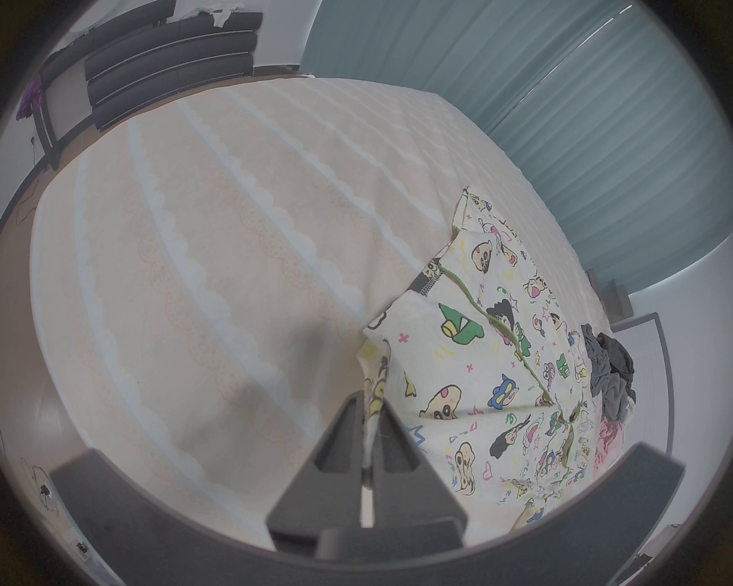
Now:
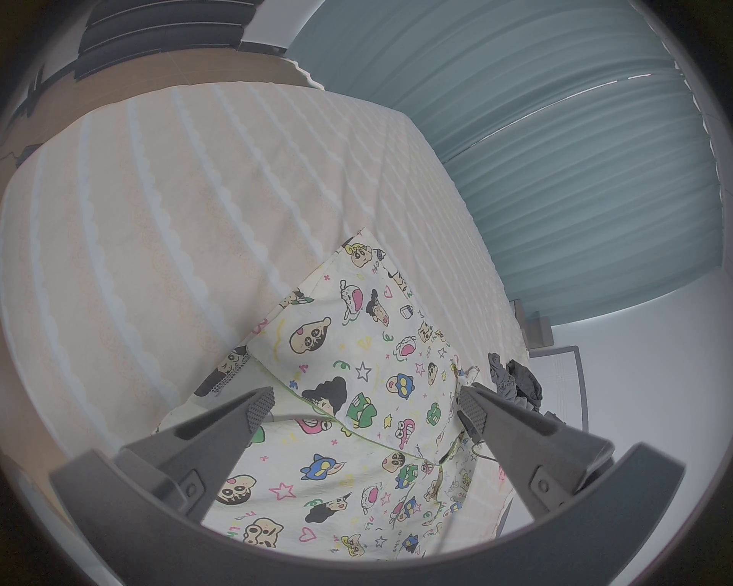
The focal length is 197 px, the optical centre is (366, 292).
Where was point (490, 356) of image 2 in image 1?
[584, 328]
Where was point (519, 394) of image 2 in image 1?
[612, 369]
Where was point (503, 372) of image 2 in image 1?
[596, 345]
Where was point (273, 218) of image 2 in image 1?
[367, 177]
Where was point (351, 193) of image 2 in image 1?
[428, 157]
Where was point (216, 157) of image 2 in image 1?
[290, 129]
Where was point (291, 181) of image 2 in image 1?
[371, 147]
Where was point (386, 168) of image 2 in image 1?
[446, 138]
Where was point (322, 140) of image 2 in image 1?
[382, 115]
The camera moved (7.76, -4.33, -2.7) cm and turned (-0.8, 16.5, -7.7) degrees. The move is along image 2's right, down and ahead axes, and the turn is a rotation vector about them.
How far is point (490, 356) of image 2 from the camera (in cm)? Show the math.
In image 1: (584, 328)
Lens distortion: too large to triangulate
Depth: about 62.7 cm
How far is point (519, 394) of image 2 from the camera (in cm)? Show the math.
In image 1: (612, 369)
Lens distortion: too large to triangulate
Depth: about 72.3 cm
